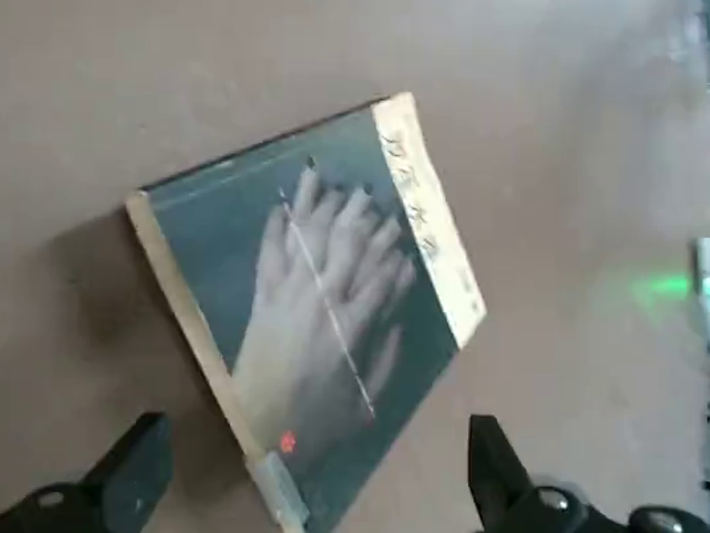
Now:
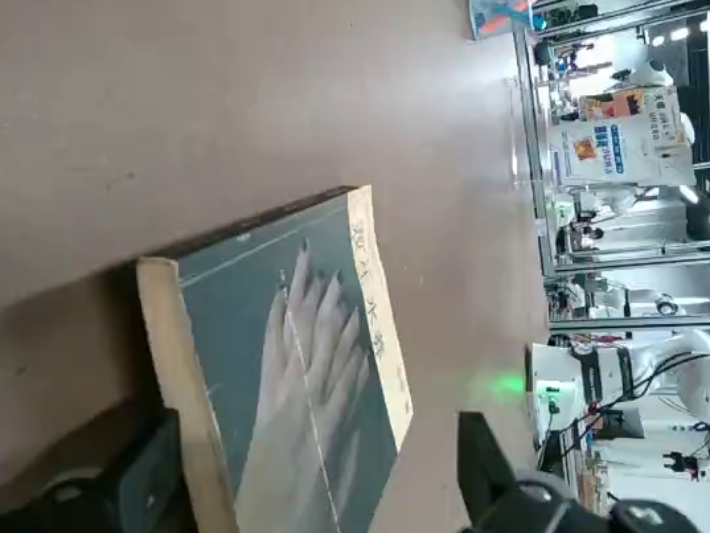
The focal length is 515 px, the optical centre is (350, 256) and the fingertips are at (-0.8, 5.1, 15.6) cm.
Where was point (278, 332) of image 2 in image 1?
[278, 241]
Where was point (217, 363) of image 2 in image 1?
[202, 270]
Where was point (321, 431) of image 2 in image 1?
[345, 325]
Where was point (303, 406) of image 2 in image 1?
[317, 304]
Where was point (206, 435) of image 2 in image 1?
[198, 326]
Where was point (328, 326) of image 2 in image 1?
[350, 233]
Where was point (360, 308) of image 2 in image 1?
[399, 215]
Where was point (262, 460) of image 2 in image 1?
[263, 347]
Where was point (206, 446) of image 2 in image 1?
[200, 334]
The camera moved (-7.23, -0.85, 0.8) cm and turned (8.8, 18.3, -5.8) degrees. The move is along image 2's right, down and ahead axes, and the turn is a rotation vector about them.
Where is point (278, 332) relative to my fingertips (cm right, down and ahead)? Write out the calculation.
In image 1: (278, 241)
Lens distortion: small
With the camera's turn undone = (278, 241) rotated by (-8.8, -18.3, 5.8) degrees = (93, 307)
Shift in x = 93 - 278 = -185 px
Pixels from centre = 93 - 350 = -257 px
Depth = (focal length × move right - pixels from centre × move ahead) / shift = (515 × (-7.23) - (-257) × 0.8) / (-185) = (-3723.45 - (-205.6)) / (-185) = -3517.85 / (-185) = 19.0 cm
Right of the camera = (x - centre x) × depth / focal length = (278 - 350) × 19.0 / 515 = -2.7 cm
Down from the camera = (y - centre y) × depth / focal length = (332 - 256) × 19.0 / 515 = 2.8 cm
From the fingertips = (right, down, depth) - fingertips = (-2.7, 2.8, 19.0) - (-0.8, 5.1, 15.6) = (-1.9, -2.3, 3.4) cm
Would closing now pinch that exact spot? no
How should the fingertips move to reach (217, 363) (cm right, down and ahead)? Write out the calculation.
In image 1: (202, 270)
Lens distortion: small
With the camera's turn undone = (202, 270) rotated by (-8.8, -18.3, 5.8) degrees = (-11, 332)
Shift in x = -11 - 217 = -228 px
Pixels from centre = -11 - 350 = -361 px
Depth = (focal length × move right - pixels from centre × move ahead) / shift = (515 × (-7.23) - (-361) × 0.8) / (-228) = (-3723.45 - (-288.8)) / (-228) = -3434.65 / (-228) = 15.1 cm
Right of the camera = (x - centre x) × depth / focal length = (217 - 350) × 15.1 / 515 = -3.9 cm
Down from the camera = (y - centre y) × depth / focal length = (363 - 256) × 15.1 / 515 = 3.1 cm
From the fingertips = (right, down, depth) - fingertips = (-3.9, 3.1, 15.1) - (-0.8, 5.1, 15.6) = (-3.1, -2.0, -0.5) cm
Would closing now pinch that exact spot? no
